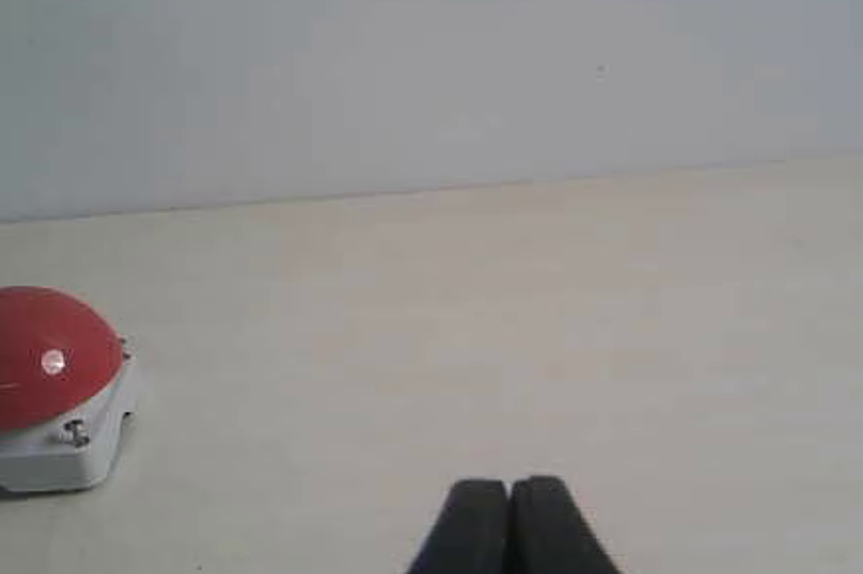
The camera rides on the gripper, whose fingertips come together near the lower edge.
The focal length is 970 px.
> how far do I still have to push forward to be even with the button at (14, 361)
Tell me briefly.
28.1cm ahead.
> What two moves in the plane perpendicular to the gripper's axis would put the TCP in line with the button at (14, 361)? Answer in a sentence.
Move 20.4cm to the left and 10.5cm down.
